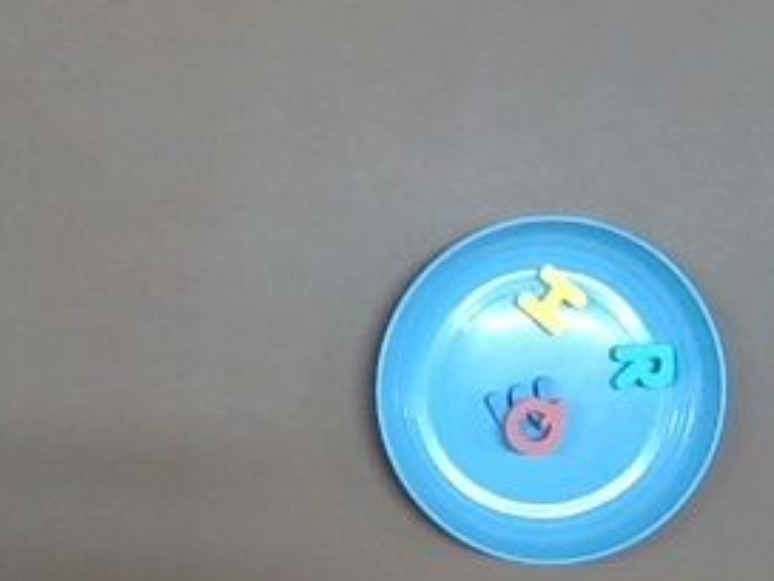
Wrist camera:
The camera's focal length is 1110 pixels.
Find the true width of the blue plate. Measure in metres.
0.198m
